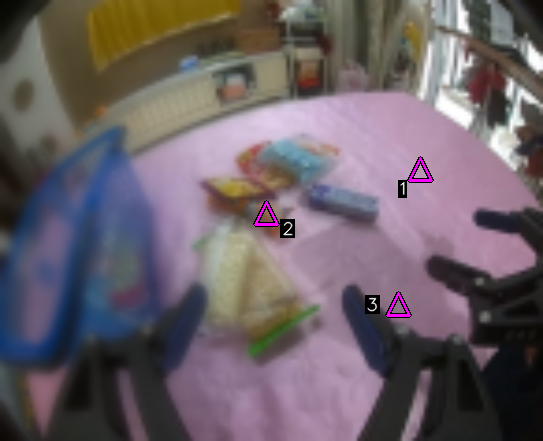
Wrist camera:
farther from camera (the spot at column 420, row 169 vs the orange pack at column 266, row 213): spot at column 420, row 169
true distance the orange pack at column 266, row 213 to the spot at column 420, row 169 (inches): 9
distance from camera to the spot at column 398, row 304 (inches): 5
